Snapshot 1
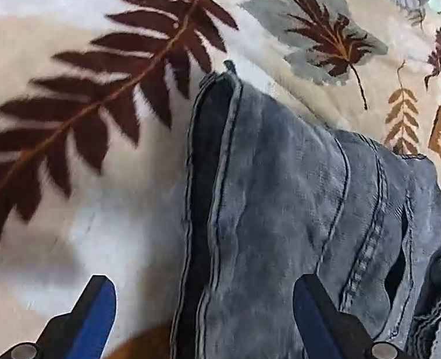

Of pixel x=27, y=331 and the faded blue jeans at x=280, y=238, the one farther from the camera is the faded blue jeans at x=280, y=238.
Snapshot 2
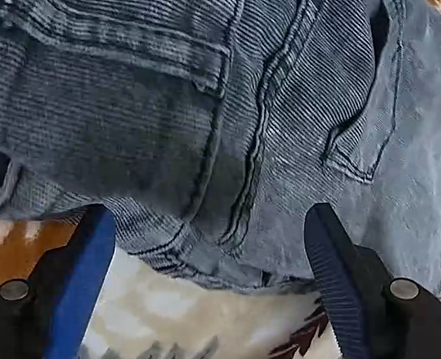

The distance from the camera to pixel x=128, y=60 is nine centimetres.
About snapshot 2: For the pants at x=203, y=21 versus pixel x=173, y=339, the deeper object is pixel x=173, y=339.
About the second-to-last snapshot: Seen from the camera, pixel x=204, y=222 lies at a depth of fourteen centimetres.
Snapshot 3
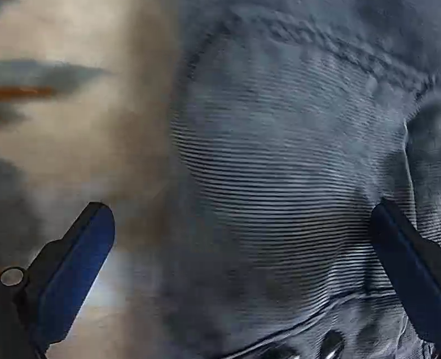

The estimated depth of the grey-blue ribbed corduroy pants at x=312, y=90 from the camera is ten centimetres.
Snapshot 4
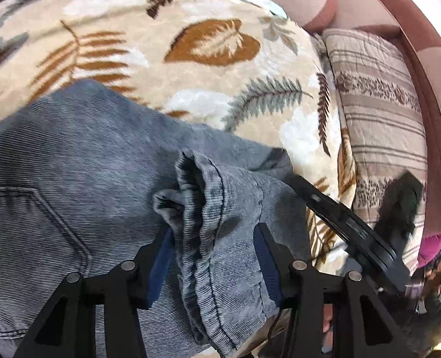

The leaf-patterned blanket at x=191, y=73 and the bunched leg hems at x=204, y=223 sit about seventeen centimetres from each other.
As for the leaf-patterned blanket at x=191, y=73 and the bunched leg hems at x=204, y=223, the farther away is the leaf-patterned blanket.
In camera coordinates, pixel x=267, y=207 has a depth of seventeen centimetres.
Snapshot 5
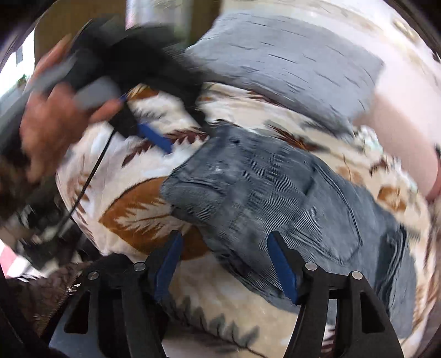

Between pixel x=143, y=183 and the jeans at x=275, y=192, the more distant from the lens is pixel x=143, y=183.
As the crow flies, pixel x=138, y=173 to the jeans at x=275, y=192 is eighteen centimetres.
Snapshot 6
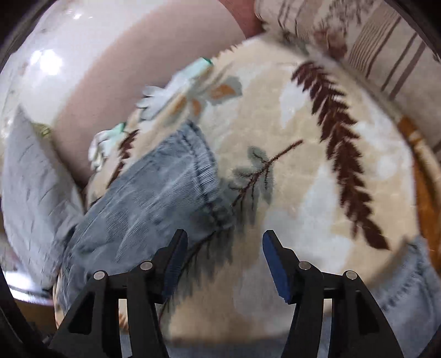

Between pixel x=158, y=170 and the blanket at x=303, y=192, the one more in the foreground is the blanket at x=303, y=192.
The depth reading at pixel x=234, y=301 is twelve centimetres.
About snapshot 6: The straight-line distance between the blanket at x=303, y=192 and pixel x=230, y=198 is seven centimetres.
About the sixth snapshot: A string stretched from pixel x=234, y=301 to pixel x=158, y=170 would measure fifteen centimetres.
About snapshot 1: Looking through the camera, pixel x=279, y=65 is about twenty-two centimetres away.
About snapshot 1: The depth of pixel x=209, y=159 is fourteen centimetres.
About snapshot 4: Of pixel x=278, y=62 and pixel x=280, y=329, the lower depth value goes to pixel x=280, y=329.
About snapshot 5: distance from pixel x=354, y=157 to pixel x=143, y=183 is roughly forty-seven centimetres
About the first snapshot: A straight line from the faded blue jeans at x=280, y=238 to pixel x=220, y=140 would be five centimetres long.
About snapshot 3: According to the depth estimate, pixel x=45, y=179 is eleven centimetres from the camera.
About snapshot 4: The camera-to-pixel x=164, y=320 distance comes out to twelve centimetres.
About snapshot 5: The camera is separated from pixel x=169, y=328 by fourteen centimetres.
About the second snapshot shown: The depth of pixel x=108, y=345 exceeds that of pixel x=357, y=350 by nine centimetres.
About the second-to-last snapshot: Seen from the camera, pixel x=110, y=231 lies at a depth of seventeen centimetres.
